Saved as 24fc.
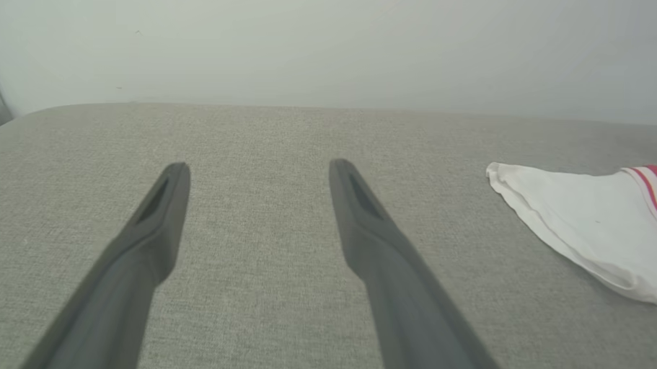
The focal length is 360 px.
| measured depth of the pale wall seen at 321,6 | 54.6 centimetres |
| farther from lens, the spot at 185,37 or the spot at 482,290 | The spot at 185,37 |
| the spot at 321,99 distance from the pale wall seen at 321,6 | 16.5 centimetres |
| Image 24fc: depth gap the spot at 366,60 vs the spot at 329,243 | 35.2 centimetres |
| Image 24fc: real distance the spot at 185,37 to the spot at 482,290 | 57.5 centimetres |
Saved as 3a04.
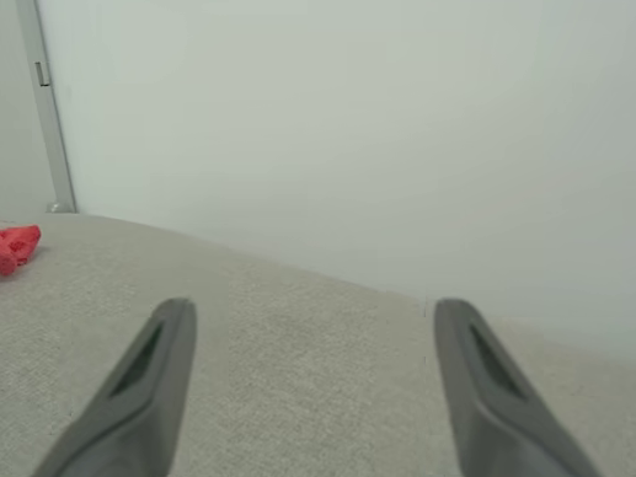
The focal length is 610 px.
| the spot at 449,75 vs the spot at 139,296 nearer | The spot at 139,296 |
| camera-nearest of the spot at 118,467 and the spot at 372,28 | The spot at 118,467 |
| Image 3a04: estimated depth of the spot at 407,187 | 64.5 centimetres |
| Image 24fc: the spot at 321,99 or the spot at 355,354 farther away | The spot at 321,99 |
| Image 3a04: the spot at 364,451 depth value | 28.4 centimetres |
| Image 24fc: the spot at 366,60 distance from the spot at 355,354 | 50.9 centimetres |
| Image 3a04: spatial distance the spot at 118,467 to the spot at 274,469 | 21.2 centimetres |
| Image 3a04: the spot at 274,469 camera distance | 27.2 centimetres |
